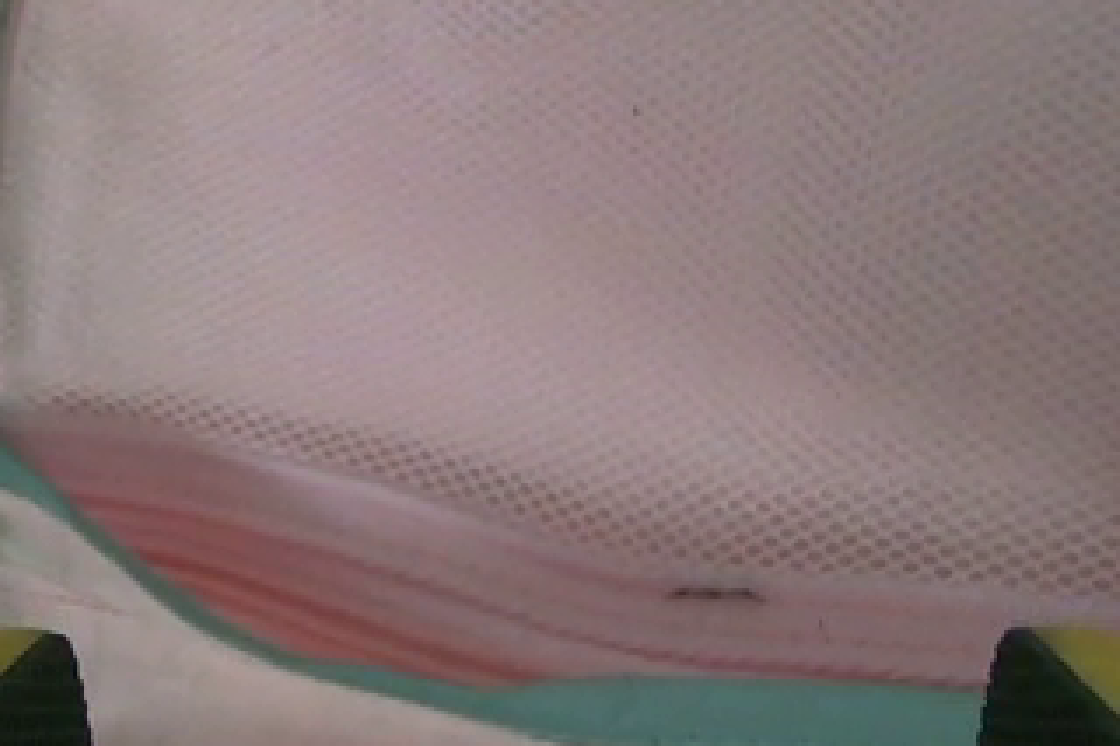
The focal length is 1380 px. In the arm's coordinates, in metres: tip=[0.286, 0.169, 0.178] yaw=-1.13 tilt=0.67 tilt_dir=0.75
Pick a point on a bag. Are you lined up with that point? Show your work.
Bag: at (638, 187)
Going straight down, the gripper lands at: (688, 571)
Gap right in the picture ~ -0.005 m
Gap up in the picture ~ 0.048 m
Picture right, in the arm's axes = (cos(yaw), sin(yaw)) = (cos(-1.13), sin(-1.13)) = (0.427, -0.904)
Picture up, in the arm's axes = (-sin(yaw), cos(yaw)) = (0.904, 0.427)
Move = gap right * picture right + gap up * picture up = -0.005 * (0.427, -0.904) + 0.048 * (0.904, 0.427) = (0.041, 0.025) m
Goal = tip + move = (0.286, 0.169) + (0.041, 0.025) = (0.327, 0.194) m
Distance to move = sqrt(0.041**2 + 0.025**2) = 0.048 m
Lined up (within 0.02 m)? 0.048 >= 0.02, so no
